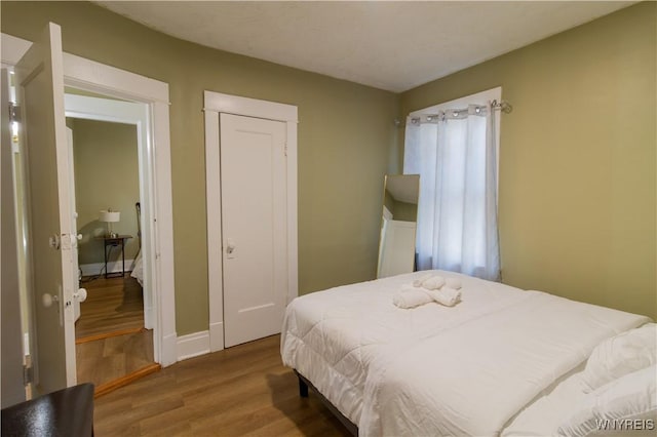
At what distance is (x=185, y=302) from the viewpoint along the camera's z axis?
262 cm

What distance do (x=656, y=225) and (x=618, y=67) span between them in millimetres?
1064

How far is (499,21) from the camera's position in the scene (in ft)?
7.27

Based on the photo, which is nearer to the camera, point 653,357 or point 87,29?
point 653,357

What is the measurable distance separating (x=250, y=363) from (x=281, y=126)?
2084 millimetres

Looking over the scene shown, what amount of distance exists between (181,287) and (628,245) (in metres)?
3.24

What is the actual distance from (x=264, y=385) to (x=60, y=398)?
145 cm

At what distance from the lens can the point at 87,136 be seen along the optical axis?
16.4ft

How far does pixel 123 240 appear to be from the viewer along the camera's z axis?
5.25 m

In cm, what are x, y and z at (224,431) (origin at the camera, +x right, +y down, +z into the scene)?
(-59, 122, 182)

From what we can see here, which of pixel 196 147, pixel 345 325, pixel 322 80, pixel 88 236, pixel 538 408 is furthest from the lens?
pixel 88 236

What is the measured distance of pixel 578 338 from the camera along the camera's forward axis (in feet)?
4.74

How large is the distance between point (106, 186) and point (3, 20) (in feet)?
13.0

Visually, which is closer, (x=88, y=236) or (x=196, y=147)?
(x=196, y=147)

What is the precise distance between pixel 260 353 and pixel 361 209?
5.91 feet

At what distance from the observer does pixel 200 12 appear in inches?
82.9

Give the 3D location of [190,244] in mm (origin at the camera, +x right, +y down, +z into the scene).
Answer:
(-1136, 215, 2621)

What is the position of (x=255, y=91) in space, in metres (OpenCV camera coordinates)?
(-0.65, -1.13, 2.84)

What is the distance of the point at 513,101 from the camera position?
8.82 ft

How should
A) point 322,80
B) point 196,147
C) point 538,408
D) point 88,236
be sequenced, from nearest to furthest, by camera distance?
point 538,408
point 196,147
point 322,80
point 88,236

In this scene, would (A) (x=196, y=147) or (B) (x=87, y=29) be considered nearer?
(B) (x=87, y=29)

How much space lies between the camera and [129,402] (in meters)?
2.08

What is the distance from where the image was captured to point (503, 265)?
2.80 meters
